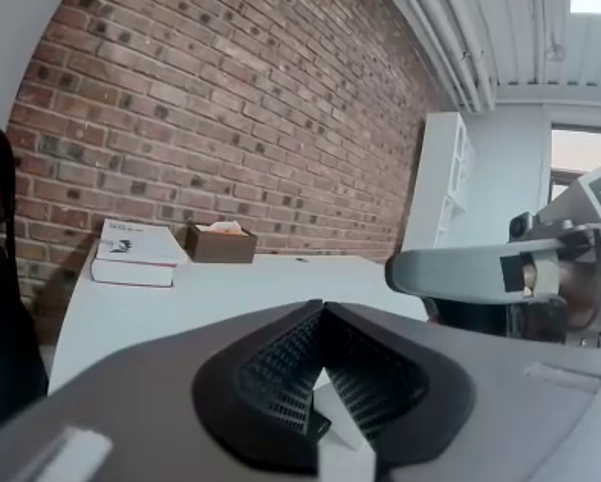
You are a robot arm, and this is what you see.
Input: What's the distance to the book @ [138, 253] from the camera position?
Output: 46 cm
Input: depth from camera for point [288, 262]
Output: 93 cm
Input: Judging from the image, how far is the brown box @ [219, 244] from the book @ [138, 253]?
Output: 26 cm
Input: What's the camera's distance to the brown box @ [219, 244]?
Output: 70 cm
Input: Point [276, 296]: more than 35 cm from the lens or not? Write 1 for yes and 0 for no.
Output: 1
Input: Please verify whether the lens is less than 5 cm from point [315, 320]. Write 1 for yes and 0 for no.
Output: 0
